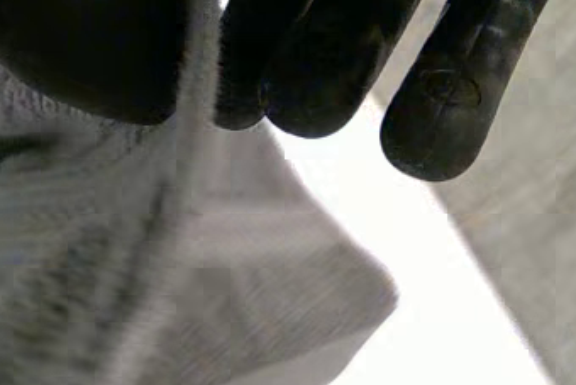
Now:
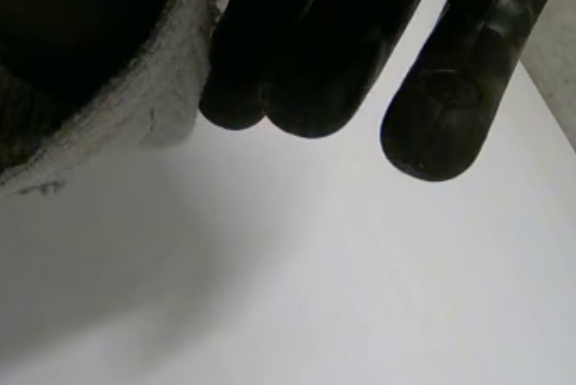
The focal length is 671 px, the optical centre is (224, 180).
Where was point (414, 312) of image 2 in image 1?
out of view
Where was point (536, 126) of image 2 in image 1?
out of view
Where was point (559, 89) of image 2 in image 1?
out of view
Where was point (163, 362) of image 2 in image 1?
out of view
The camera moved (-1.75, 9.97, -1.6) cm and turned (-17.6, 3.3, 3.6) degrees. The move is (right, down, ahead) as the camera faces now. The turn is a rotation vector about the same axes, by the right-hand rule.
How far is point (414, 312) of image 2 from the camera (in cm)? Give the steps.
Same point in image 1: out of view, so can't triangulate
Estimated depth ≈ 25.6 cm
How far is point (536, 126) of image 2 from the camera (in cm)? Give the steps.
Same point in image 1: out of view, so can't triangulate
Estimated depth ≈ 54.4 cm
